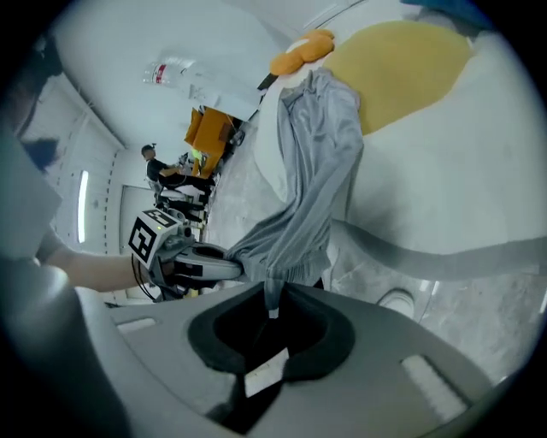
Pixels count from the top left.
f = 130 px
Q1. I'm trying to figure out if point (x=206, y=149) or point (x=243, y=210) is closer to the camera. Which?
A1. point (x=243, y=210)

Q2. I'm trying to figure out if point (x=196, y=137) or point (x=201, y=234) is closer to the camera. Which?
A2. point (x=196, y=137)

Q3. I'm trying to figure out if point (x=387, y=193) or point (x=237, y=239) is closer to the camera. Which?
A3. point (x=387, y=193)

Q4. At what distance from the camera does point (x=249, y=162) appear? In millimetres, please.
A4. 1171 mm

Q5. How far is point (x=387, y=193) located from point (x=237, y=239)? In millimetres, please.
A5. 1174 mm

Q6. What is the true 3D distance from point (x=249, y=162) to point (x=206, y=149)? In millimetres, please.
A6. 733 mm

